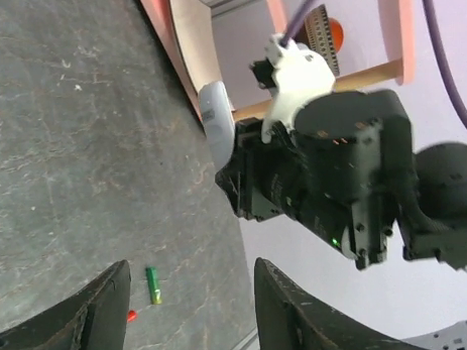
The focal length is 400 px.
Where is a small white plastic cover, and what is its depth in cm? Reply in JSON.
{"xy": [216, 114], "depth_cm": 43.9}
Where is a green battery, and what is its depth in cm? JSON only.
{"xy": [151, 272], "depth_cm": 45.9}
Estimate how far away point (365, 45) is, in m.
0.796
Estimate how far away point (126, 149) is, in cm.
47.2
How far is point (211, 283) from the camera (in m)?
0.638
